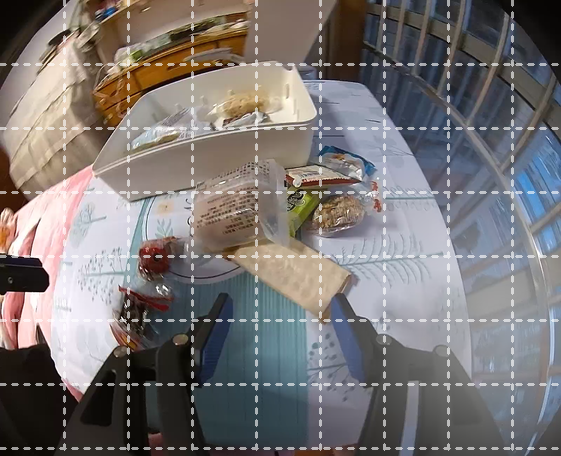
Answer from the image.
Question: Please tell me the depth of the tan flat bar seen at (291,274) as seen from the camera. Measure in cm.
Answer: 20.1

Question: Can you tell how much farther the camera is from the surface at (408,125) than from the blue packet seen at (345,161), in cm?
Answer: 74.2

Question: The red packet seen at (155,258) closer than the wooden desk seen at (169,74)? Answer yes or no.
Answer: Yes

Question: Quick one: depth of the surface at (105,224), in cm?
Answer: 26.6

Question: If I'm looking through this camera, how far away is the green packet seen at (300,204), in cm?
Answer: 22.3

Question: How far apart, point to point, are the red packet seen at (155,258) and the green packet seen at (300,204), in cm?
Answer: 16.8

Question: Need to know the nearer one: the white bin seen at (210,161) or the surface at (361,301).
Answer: surface at (361,301)

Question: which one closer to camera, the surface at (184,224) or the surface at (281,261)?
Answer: surface at (281,261)

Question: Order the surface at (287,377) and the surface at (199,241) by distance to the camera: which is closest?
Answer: surface at (287,377)

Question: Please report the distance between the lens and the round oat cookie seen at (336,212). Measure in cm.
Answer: 21.0

